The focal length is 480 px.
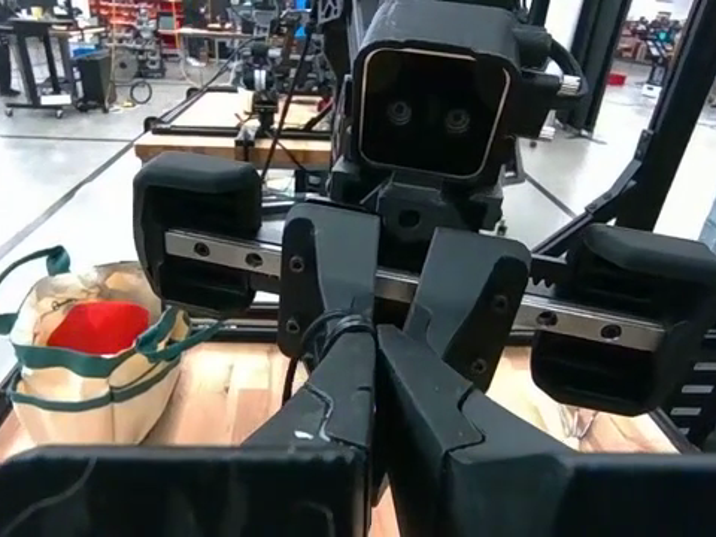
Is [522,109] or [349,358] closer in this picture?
[349,358]

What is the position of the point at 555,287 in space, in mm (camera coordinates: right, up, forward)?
(67, -6, 169)

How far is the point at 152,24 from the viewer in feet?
16.739

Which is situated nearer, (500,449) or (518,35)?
(500,449)

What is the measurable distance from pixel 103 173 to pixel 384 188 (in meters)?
4.218

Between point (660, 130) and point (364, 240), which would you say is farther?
point (660, 130)

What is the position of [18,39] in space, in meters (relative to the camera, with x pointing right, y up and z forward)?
(-3.550, 2.399, 4.793)

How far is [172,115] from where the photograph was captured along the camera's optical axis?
1844 mm

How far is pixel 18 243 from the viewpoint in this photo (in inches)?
103.03

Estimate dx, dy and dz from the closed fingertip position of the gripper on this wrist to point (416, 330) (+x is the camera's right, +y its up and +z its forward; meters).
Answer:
(0.012, 0.004, 0.017)

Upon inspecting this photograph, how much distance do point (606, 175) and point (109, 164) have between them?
14.022 feet

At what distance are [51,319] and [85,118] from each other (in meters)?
5.565

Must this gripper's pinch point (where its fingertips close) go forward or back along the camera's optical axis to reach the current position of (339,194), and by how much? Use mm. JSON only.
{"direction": "forward", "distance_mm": 63}

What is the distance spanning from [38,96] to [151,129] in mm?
4564

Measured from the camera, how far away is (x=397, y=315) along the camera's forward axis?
168mm

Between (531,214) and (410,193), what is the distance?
3.702 m

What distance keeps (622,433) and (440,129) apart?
53.2 cm

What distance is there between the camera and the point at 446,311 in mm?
134

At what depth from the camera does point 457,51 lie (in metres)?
0.145

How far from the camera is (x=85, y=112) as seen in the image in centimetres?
530.4

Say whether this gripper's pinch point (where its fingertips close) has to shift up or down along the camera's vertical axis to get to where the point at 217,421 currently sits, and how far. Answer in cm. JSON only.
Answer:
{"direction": "down", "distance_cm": 14.7}

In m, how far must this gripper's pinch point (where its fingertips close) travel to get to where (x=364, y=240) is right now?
0.044

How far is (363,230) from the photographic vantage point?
145 mm

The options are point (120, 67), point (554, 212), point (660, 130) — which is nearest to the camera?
point (660, 130)

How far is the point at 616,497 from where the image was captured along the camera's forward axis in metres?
0.036

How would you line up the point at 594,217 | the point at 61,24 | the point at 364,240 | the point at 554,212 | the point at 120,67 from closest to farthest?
the point at 364,240 → the point at 594,217 → the point at 554,212 → the point at 61,24 → the point at 120,67

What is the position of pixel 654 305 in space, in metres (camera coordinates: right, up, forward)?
(0.096, -0.012, 0.162)
